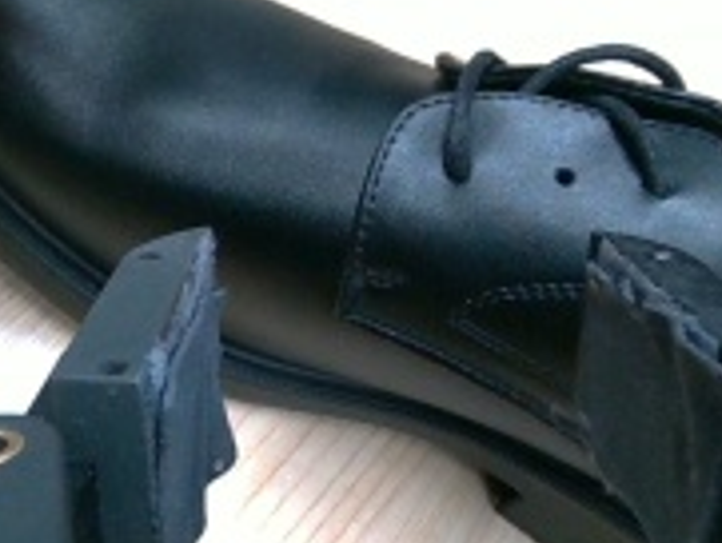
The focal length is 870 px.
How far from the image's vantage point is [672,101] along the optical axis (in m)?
0.164

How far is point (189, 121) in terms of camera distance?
0.593 ft

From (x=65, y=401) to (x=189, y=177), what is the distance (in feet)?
0.363

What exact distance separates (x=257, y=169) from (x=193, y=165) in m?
0.014

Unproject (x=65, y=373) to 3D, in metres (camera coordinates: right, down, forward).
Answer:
(-0.026, 0.009, 0.074)

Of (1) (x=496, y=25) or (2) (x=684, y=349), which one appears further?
(1) (x=496, y=25)

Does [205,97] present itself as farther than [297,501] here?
No

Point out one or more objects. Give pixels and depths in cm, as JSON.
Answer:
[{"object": "shoe", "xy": [229, 89], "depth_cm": 18.3}]

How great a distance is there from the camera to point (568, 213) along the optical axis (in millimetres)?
163

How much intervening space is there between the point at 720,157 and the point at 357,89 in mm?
72

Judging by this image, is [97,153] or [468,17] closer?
[97,153]

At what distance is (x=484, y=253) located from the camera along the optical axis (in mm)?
167

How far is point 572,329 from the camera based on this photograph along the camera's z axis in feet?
0.543

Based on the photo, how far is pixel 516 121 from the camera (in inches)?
6.64

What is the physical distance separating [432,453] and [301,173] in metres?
0.088

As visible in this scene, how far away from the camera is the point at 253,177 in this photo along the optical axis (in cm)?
17.7

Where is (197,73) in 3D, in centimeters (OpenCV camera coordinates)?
(-3.5, -4.2, 18.4)

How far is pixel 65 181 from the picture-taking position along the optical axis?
0.184m
